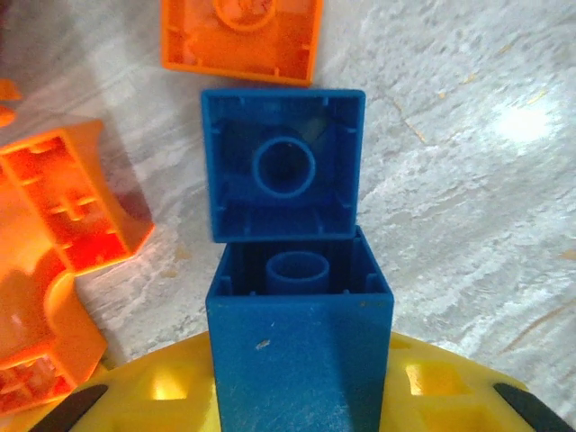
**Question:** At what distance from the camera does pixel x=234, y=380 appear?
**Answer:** 6.5cm

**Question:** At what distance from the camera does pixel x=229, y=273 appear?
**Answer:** 7.3cm

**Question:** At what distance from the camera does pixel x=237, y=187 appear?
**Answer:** 8.0cm

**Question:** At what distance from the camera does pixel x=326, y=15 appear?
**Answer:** 8.4cm

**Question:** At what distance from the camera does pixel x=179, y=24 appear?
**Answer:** 7.4cm

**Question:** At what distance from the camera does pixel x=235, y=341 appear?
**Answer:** 6.3cm

